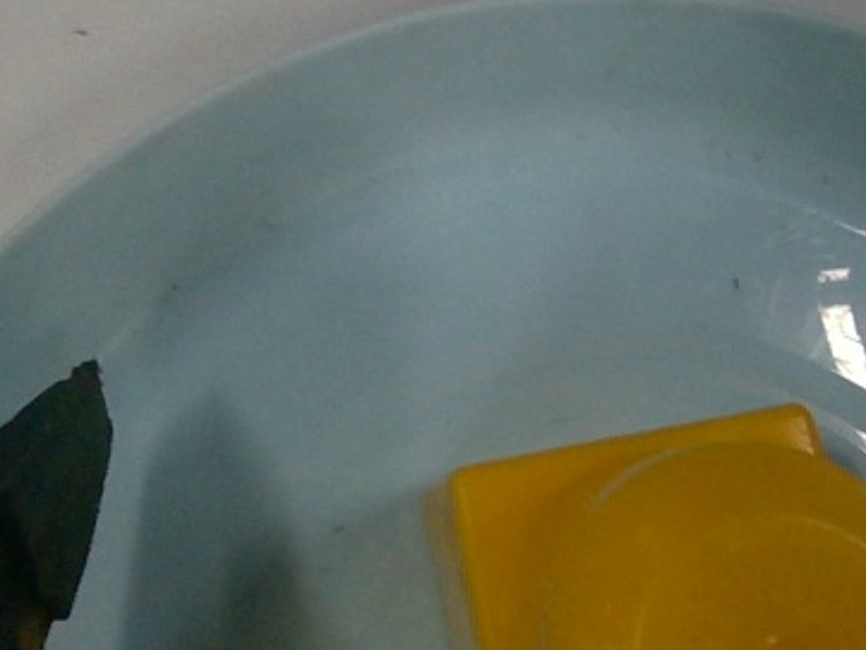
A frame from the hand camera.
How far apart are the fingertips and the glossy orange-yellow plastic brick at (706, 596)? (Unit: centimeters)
I'd put it at 3.4 centimeters.
